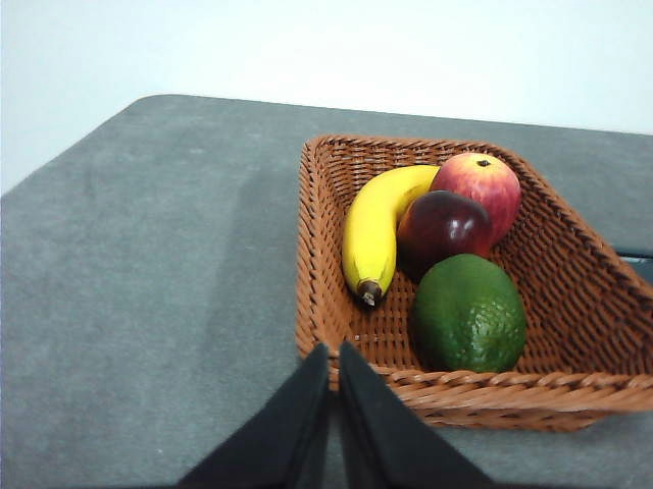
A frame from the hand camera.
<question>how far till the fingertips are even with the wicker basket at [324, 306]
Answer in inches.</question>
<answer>4.1 in</answer>
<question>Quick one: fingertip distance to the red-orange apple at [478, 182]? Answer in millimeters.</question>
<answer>249 mm</answer>
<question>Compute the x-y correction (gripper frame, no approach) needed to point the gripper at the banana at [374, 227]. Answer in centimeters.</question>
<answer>2.7 cm to the right; 2.7 cm down</answer>
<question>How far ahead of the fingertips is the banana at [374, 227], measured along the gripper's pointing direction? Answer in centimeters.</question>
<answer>19.1 cm</answer>
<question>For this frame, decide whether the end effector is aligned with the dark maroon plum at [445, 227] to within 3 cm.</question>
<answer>no</answer>
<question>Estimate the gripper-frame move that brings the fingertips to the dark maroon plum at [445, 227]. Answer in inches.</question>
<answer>2.8 in to the right; 0.9 in down; 7.0 in forward</answer>
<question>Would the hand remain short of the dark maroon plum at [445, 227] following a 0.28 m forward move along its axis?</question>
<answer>no</answer>
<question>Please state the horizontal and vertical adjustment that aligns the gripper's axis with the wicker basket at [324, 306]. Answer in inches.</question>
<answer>0.2 in to the left; 1.6 in down</answer>
